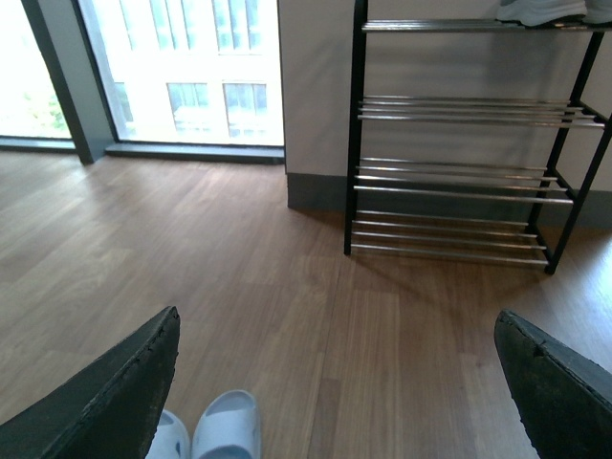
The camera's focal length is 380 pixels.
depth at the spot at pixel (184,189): 4 feet
